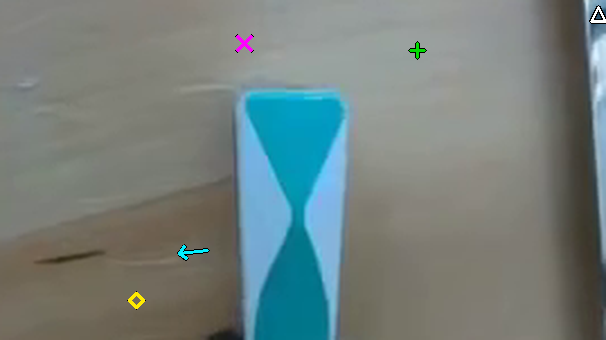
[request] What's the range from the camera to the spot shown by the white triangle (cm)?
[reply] 11.5 centimeters.
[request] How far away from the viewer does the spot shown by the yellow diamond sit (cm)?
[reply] 10.8 centimeters.
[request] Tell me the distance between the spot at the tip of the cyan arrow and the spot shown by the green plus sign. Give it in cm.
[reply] 4.7 centimeters.
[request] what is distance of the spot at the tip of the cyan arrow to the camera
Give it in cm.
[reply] 10.8 centimeters.
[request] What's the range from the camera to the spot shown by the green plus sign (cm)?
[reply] 11.3 centimeters.
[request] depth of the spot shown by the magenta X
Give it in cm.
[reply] 10.7 centimeters.
